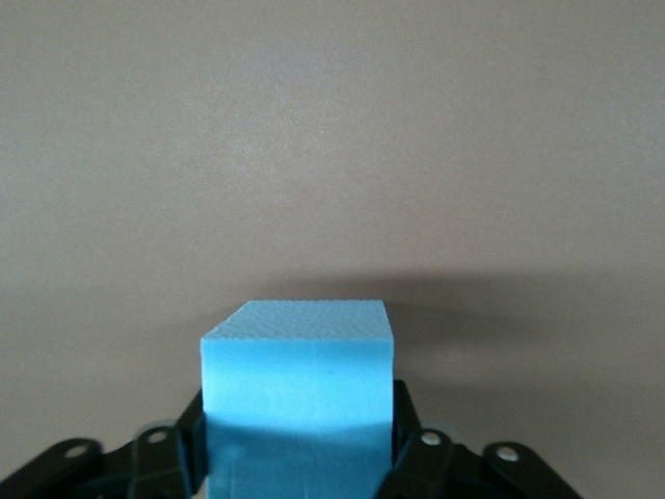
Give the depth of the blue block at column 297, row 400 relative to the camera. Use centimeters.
11.9cm
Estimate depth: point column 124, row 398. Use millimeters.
186mm
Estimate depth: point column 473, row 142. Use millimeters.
171mm
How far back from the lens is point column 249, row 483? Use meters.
0.120m
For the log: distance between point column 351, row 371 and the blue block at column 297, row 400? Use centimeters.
1.8cm
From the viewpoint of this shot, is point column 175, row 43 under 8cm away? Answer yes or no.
no
